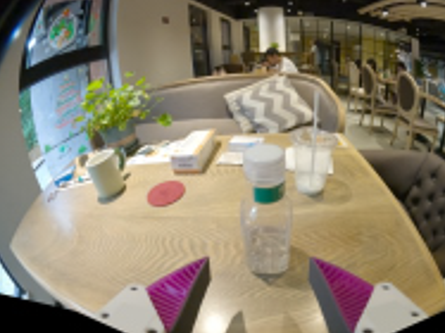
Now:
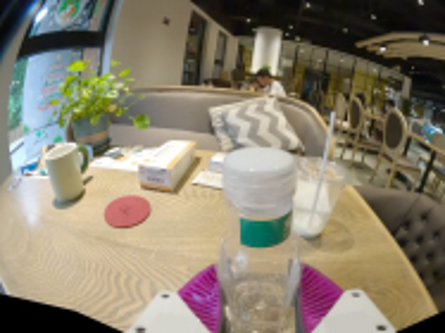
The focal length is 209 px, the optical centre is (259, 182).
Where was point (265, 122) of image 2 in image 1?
[278, 100]
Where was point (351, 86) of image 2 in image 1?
[361, 53]
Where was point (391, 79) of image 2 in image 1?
[399, 41]
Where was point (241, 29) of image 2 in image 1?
[242, 13]
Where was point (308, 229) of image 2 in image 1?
[310, 187]
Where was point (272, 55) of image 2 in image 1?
[278, 33]
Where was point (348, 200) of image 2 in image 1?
[350, 162]
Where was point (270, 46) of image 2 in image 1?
[274, 24]
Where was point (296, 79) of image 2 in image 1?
[306, 52]
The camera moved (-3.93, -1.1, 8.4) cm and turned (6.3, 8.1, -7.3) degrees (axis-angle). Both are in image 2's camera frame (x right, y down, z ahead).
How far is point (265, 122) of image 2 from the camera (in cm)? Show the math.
In image 1: (278, 100)
Lens distortion: too large to triangulate
Depth ≈ 119.5 cm
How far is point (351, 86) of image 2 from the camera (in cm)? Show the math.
In image 1: (361, 53)
Lens distortion: too large to triangulate
Depth ≈ 538.3 cm
